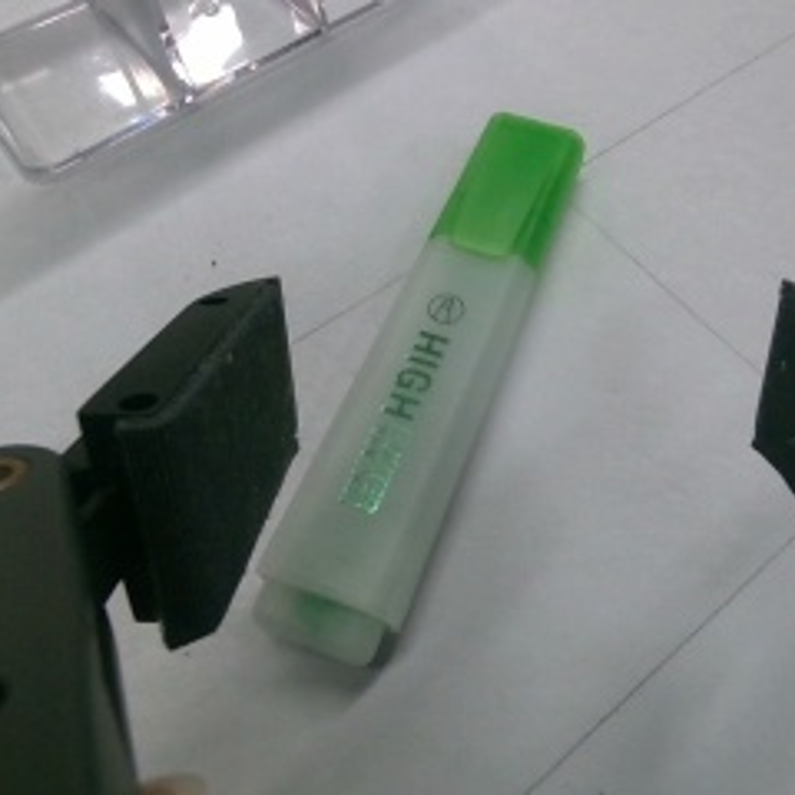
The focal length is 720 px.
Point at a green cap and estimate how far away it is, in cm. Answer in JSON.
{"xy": [508, 203], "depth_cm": 15.3}
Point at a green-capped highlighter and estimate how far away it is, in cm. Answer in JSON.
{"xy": [349, 544], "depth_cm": 11.8}
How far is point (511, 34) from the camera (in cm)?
19.7
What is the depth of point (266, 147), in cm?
17.6
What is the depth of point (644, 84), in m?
0.188
